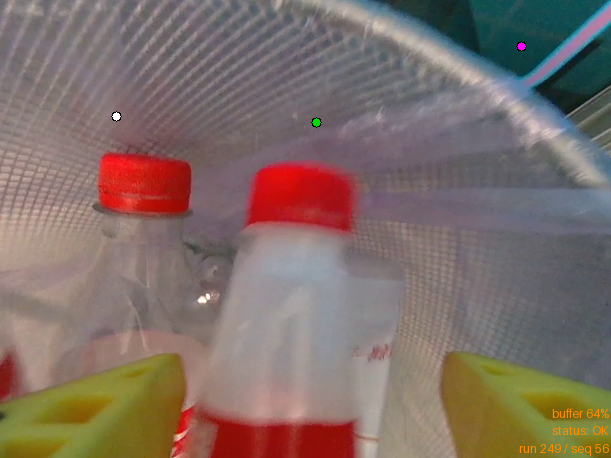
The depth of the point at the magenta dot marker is 10.2 inches.
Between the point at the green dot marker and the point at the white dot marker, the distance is 2.5 inches.
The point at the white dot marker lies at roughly 4.6 inches from the camera.
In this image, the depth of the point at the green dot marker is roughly 4.6 inches.
